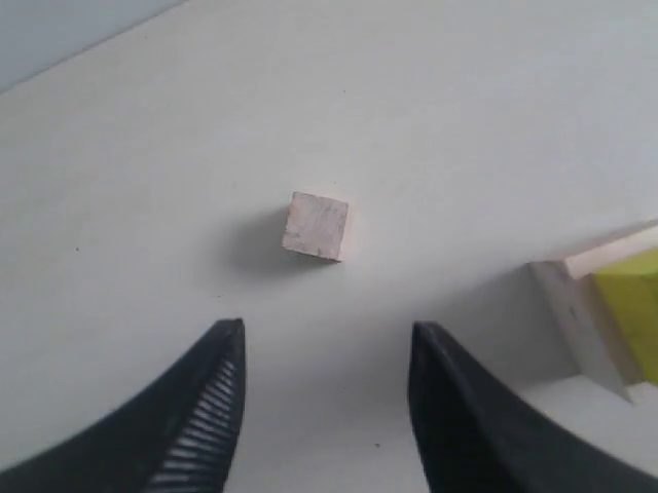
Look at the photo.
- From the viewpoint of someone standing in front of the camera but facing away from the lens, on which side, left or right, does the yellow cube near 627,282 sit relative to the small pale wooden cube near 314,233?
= right
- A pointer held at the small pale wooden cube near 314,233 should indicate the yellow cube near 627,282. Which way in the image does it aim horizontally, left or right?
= right
